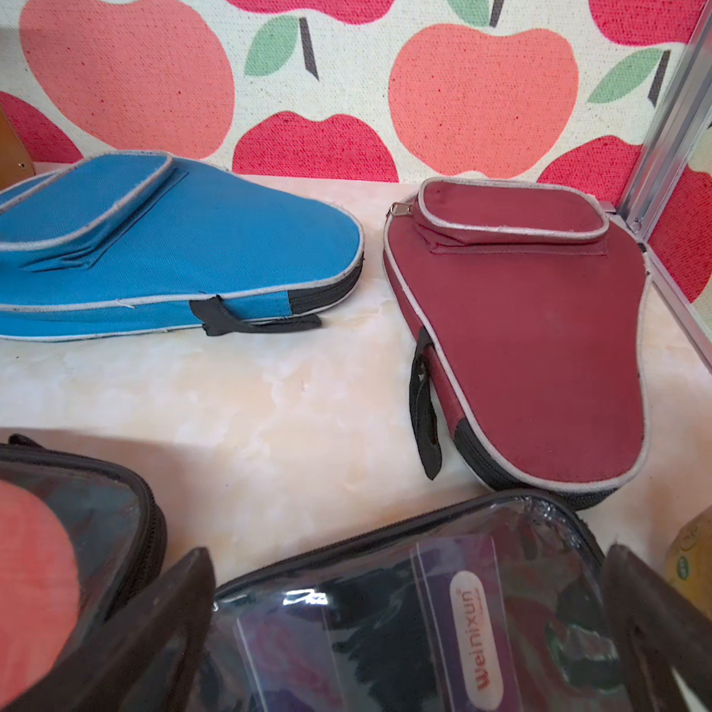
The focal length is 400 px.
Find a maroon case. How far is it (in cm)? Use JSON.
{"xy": [517, 277], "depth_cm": 26.7}
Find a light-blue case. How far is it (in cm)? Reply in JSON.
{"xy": [130, 243], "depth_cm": 25.6}
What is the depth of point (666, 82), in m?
0.380
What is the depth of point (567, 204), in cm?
31.2
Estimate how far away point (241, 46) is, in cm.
37.1
